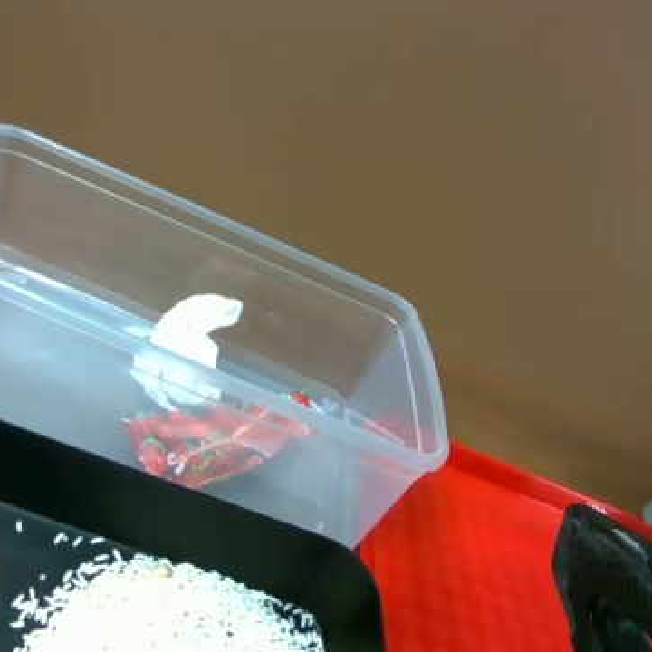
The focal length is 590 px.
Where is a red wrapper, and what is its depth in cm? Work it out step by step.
Location: (210, 441)
Edges: (136, 454), (307, 436)
Apparent span = √((307 − 136)² + (454 − 436)²) = 172 px
True span ≈ 8.3 cm
Depth = focal length × true span ÷ apparent span = 590 × 8.3 ÷ 172 = 28.5 cm
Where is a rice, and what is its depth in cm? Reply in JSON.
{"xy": [167, 607], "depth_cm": 26.4}
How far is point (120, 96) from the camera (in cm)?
55.2
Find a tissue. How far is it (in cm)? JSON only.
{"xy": [192, 335], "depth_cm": 37.5}
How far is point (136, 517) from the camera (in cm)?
27.8
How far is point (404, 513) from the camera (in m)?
0.387
